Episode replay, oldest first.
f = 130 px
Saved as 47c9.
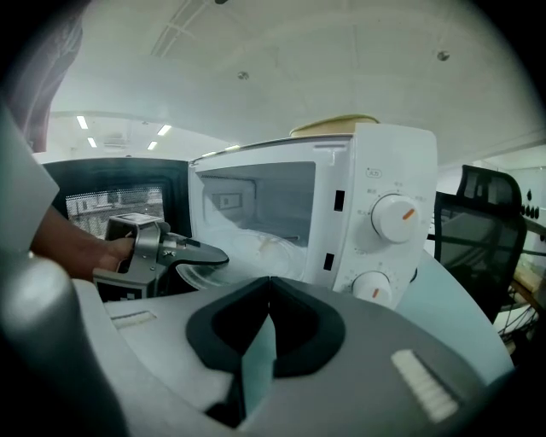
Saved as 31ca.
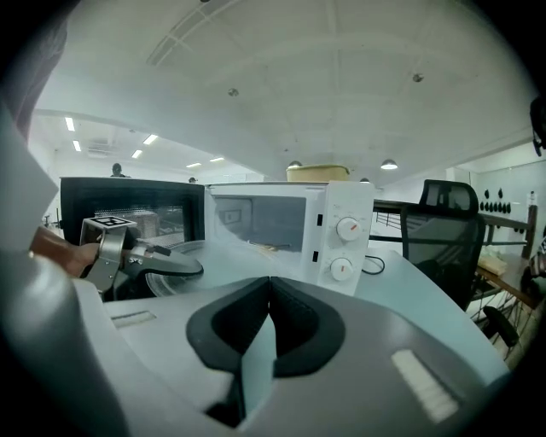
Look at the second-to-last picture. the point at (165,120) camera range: 186.1 cm
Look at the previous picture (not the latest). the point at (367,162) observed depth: 10.1 cm
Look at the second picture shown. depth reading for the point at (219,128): 270.2 cm
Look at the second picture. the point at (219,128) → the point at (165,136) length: 126.2 cm
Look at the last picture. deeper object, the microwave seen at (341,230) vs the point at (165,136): the point at (165,136)
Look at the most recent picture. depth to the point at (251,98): 226.1 cm
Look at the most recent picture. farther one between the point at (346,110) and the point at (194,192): the point at (346,110)
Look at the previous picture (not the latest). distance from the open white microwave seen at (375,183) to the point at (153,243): 26.5 cm
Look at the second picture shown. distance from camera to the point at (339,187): 22.1 cm
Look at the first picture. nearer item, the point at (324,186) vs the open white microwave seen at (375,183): the open white microwave seen at (375,183)
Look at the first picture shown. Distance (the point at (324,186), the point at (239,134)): 380.0 cm
